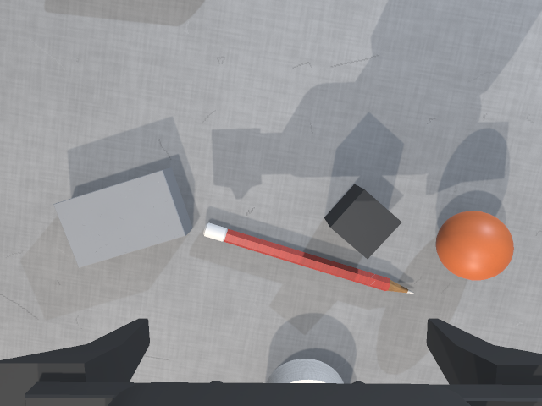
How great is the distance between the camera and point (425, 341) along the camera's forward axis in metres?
0.256

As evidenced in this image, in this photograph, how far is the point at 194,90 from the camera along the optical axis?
0.233m

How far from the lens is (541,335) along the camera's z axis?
255 mm

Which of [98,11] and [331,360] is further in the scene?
[331,360]

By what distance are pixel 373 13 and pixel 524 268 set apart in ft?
0.602

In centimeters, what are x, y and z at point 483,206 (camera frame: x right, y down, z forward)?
(13.1, 0.2, 24.2)

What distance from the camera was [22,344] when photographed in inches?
10.24

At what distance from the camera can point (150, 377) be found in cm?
26.3

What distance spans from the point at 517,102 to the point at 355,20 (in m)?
0.108

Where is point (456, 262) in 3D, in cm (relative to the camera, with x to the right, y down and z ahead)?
(10.2, 3.3, 21.5)

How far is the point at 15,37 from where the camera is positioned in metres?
0.229

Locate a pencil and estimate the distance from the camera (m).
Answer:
(302, 258), 0.240 m

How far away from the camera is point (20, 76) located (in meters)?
0.233

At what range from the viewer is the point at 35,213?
0.246 m

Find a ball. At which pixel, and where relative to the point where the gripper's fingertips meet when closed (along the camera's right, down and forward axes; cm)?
(474, 245), offset (10.2, -2.5, 6.2)

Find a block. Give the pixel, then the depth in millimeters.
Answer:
(362, 221), 216 millimeters

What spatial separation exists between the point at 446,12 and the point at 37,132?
252 millimetres

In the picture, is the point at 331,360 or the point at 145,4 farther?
the point at 331,360

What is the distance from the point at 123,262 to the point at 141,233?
0.122 feet
